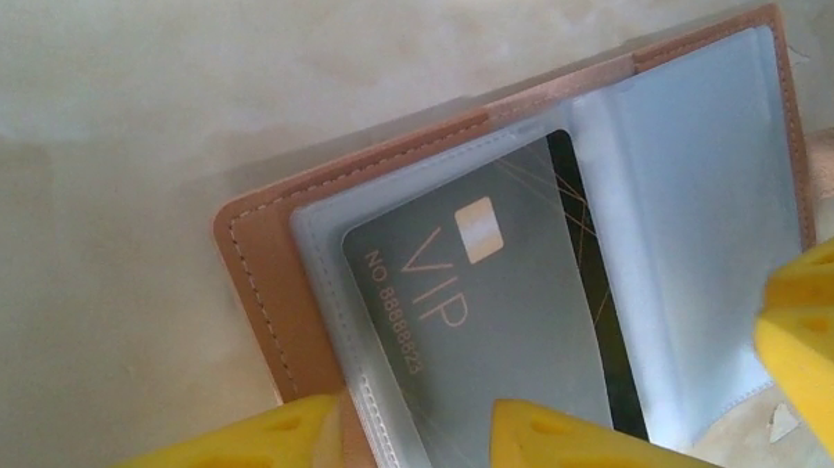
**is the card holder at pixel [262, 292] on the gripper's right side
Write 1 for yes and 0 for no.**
0

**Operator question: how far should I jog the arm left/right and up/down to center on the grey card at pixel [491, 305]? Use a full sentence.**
The horizontal and vertical correction to target the grey card at pixel [491, 305] is 1.5 cm right and 1.1 cm up.

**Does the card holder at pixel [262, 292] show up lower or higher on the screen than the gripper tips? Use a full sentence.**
The card holder at pixel [262, 292] is higher in the 2D image.

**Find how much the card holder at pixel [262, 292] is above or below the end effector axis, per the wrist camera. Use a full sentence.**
In the wrist camera image, the vertical offset of the card holder at pixel [262, 292] from the gripper's pointing line is 2.1 cm up.

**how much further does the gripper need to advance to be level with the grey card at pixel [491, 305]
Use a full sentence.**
Ignoring sideways offset, the grey card at pixel [491, 305] is ahead of the fingertips along the gripper's axis by 2.0 cm.

